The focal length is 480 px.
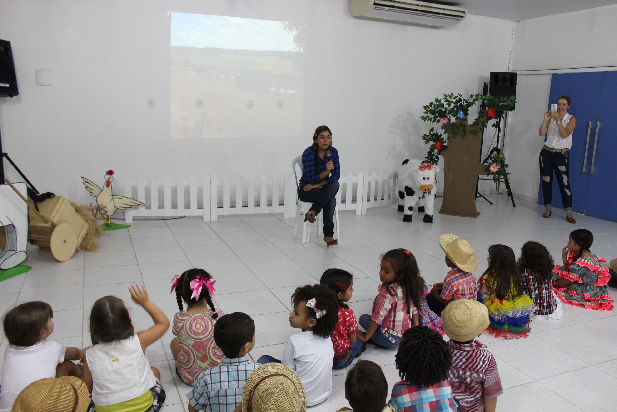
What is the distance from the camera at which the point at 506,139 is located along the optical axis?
24.8 feet

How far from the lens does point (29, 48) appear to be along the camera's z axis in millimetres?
4934

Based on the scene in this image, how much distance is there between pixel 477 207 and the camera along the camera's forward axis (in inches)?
265

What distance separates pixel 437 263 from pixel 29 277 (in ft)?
10.8

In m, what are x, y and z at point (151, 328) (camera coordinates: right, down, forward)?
(-0.64, 0.50, 1.96)

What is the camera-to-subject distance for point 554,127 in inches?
237

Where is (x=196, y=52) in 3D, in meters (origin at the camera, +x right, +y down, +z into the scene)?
(-1.29, -1.76, 5.55)

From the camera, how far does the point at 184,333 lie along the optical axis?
2211 mm

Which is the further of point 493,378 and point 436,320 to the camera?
point 436,320

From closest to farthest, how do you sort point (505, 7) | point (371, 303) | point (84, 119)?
point (371, 303) → point (84, 119) → point (505, 7)

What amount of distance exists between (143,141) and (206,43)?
1.33 metres

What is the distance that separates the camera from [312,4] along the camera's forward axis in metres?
5.97

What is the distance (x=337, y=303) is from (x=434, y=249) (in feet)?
9.15

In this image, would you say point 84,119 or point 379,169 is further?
point 379,169

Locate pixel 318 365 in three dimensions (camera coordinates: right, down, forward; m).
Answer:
(0.04, 0.70, 2.11)

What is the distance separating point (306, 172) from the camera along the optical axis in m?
4.73

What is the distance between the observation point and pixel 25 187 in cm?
385

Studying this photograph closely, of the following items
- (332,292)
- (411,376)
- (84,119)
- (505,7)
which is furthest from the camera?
(505,7)

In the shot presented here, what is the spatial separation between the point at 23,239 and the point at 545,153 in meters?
5.82

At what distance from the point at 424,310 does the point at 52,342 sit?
187cm

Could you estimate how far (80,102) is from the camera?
520 cm

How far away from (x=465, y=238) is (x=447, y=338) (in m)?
2.29
